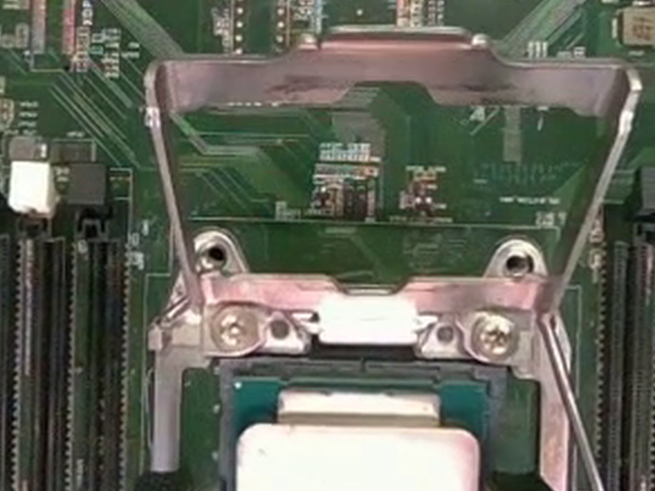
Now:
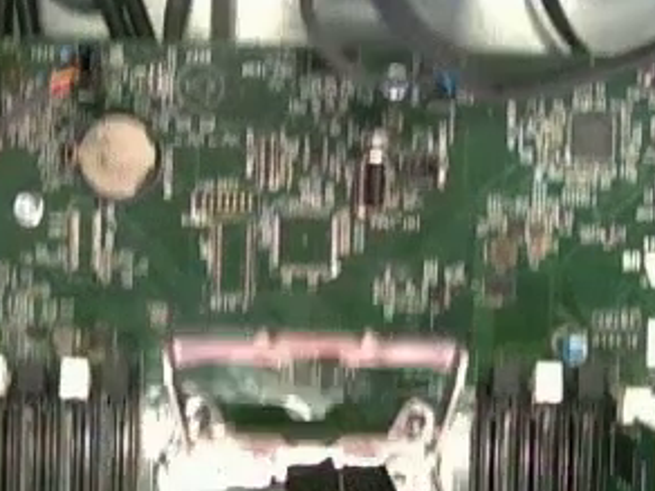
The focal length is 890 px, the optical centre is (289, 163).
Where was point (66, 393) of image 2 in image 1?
[17, 209]
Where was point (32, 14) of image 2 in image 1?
out of view
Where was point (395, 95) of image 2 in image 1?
out of view
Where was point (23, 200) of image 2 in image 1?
out of view
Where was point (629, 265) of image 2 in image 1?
out of view
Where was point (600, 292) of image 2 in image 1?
out of view
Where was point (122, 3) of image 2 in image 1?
out of view
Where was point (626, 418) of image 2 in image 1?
out of view
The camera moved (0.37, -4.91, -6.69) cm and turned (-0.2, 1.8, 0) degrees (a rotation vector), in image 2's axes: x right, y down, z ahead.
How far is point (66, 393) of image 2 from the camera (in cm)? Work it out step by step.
Match in image 1: (17, 209)
Lens distortion: small
Without the rotation = (17, 209) rotated by (0.2, -1.8, 0) degrees = (-14, 206)
Disparity in y = 206 - 393 = -187 px
Pixels from centre = 206 - 163 = 43 px
Depth = (focal length * move down - pixels from centre * move ahead) / disparity = (890 * (-4.91) - 43 * (-6.69)) / (-187) = (-4369.9 - (-287.67)) / (-187) = -4082.23 / (-187) = 21.8 cm
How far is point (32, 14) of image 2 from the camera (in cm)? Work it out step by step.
Match in image 1: out of view, so can't triangulate
Estimated depth: about 24.7 cm
